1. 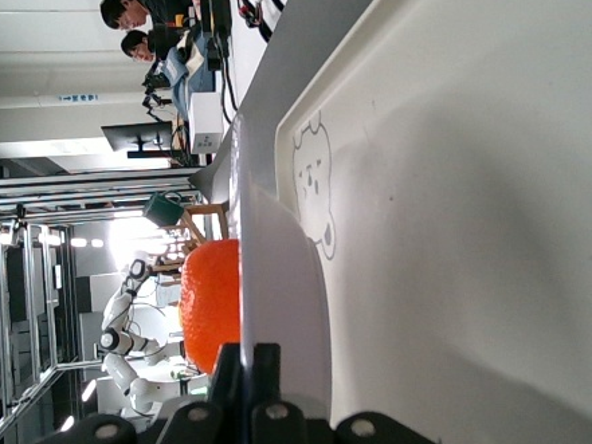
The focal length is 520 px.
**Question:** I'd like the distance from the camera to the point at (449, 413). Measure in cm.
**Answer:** 20.7

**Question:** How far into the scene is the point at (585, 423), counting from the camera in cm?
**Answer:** 13.6

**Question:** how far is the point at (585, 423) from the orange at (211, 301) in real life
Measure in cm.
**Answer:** 13.5

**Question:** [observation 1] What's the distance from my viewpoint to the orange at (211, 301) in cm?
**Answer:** 21.4

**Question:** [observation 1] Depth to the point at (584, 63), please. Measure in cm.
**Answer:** 12.5

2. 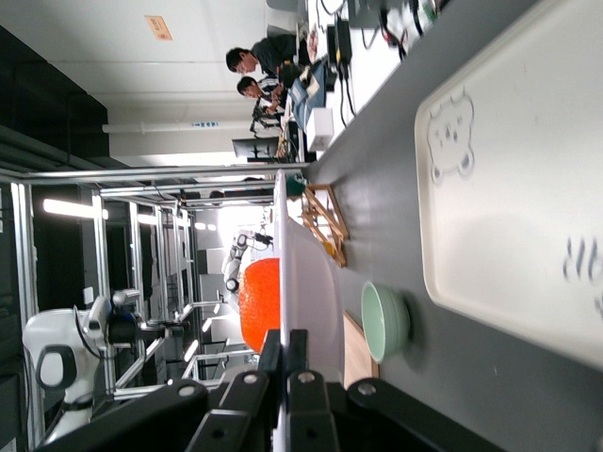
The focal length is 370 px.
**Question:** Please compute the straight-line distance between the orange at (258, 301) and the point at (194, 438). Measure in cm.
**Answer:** 12.5

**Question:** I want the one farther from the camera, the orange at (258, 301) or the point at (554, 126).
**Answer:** point at (554, 126)

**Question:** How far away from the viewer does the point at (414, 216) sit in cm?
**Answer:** 56.3

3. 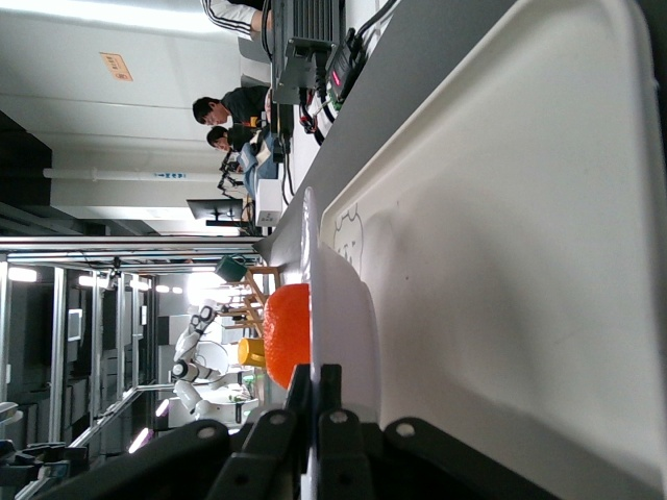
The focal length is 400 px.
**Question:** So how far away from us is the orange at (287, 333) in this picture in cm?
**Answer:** 21.4

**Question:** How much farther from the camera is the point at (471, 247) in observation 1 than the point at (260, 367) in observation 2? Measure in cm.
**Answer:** 5.2

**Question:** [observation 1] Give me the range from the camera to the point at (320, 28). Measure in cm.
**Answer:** 34.1

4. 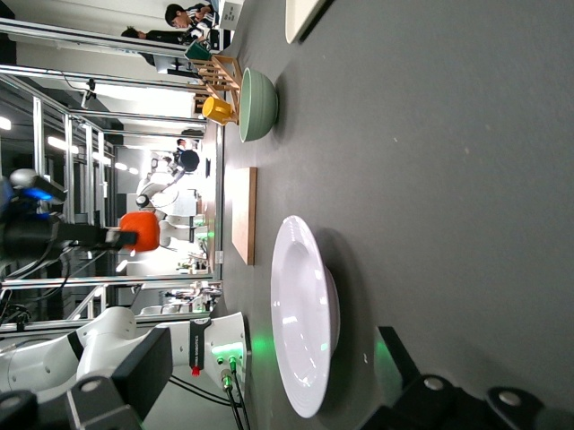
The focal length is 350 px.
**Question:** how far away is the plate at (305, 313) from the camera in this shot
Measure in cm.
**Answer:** 43.6

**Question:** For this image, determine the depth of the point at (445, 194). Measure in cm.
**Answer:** 21.9

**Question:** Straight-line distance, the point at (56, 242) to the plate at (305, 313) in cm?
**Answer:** 37.0

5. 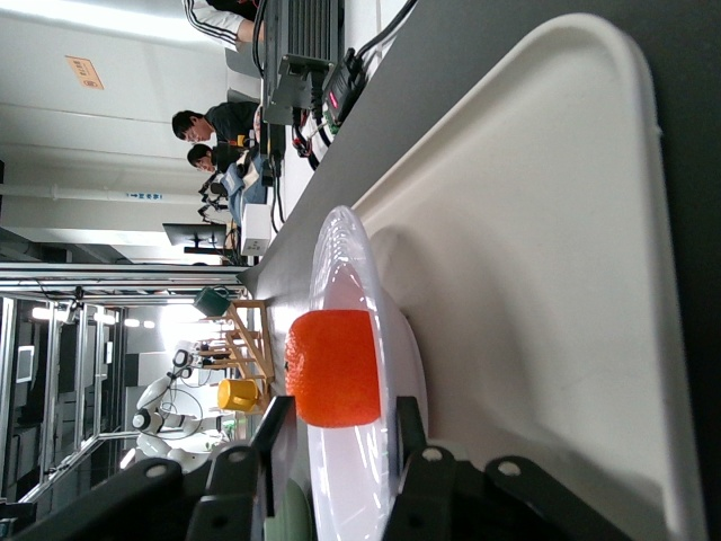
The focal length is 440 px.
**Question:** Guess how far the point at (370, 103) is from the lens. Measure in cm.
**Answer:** 32.6

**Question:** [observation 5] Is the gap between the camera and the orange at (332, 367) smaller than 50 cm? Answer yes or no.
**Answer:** Yes

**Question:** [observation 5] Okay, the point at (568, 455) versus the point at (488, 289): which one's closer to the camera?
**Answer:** point at (568, 455)

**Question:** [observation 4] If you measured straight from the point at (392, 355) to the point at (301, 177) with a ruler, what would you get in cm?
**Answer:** 38.7

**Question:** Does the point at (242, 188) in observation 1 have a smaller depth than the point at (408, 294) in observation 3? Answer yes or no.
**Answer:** Yes

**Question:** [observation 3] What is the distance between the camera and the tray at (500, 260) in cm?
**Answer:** 15.4

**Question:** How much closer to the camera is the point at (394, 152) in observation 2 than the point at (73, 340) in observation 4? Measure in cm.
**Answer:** 25.1

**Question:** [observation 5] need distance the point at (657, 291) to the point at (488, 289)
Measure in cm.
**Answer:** 7.1

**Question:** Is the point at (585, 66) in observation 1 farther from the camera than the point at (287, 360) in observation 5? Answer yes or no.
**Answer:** No

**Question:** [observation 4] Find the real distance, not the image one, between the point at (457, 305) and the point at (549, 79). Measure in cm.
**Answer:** 12.7

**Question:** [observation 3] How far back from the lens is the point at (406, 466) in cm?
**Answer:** 10.3

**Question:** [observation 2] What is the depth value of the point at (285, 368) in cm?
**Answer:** 12.9

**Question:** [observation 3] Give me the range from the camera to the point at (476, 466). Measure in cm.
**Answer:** 9.5

